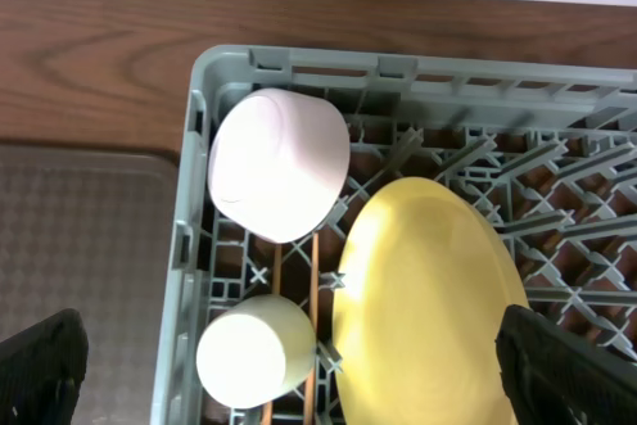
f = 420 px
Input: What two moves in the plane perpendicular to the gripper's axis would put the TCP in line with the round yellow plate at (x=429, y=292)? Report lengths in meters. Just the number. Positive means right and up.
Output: [0.086, -0.085]
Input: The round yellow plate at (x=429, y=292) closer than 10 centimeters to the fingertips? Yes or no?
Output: no
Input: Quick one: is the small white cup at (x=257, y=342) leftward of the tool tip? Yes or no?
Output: yes
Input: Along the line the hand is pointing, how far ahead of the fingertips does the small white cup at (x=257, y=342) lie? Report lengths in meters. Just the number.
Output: 0.122
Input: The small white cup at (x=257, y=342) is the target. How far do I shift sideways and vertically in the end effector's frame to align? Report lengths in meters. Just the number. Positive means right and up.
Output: [-0.017, -0.119]
